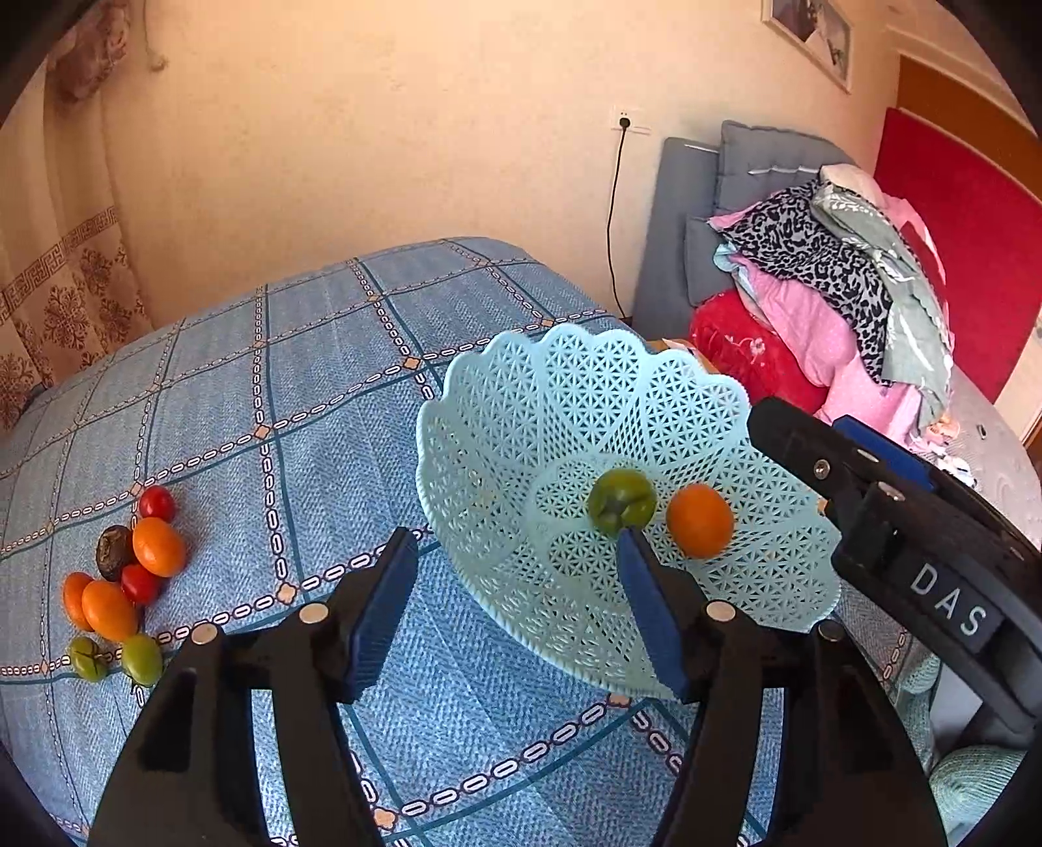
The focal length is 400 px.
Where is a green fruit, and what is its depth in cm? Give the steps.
Pixel: (620, 498)
Opposite edges: (587, 512), (653, 489)
Size in the image = √((653 - 587)² + (512 - 489)²) = 70 px
True size ≈ 3.6 cm
Distance from the camera = focal length · true size / size in the image = 400 · 3.6 / 70 = 20.6 cm
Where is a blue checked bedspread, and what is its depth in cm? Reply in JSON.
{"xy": [273, 410], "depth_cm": 26.3}
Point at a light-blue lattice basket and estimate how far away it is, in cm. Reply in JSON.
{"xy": [519, 436], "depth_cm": 23.4}
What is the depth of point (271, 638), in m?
0.06
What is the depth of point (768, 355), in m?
1.08
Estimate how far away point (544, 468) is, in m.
0.23
